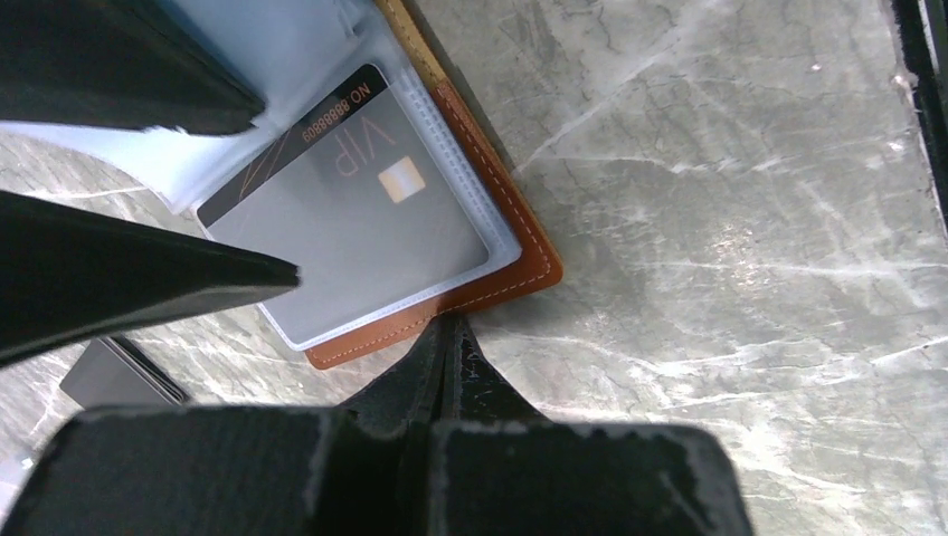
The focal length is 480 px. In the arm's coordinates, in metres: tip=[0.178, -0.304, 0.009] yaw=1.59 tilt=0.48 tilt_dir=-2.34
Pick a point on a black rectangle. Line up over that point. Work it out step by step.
Black rectangle: at (363, 86)
Going straight down, the gripper lands at: (456, 321)
Gap right in the image: about -0.019 m
Gap up in the image: about 0.071 m
Image right, in the arm's axes = (cos(yaw), sin(yaw)) = (cos(1.59), sin(1.59)) = (-0.019, 1.000)
Image up, in the arm's axes = (-sin(yaw), cos(yaw)) = (-1.000, -0.019)
Move = gap right * image right + gap up * image up = -0.019 * (-0.019, 1.000) + 0.071 * (-1.000, -0.019) = (-0.071, -0.020) m
Goal = tip + move = (0.178, -0.304) + (-0.071, -0.020) = (0.107, -0.324) m
Distance to move = sqrt((-0.071)^2 + (-0.020)^2) = 0.074 m
Lined up before moving (within 0.02 m)? 0.074 >= 0.02, so no
